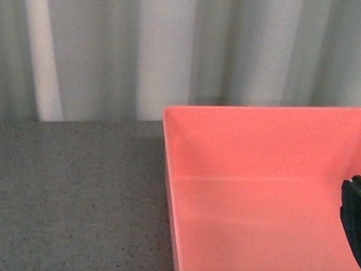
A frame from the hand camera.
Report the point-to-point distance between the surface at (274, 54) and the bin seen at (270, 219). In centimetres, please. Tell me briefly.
Around 24.4 centimetres.
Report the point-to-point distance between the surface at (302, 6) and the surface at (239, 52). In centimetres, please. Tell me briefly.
Around 11.4 centimetres.
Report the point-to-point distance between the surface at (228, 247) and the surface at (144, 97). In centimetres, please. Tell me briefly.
Around 29.1 centimetres.
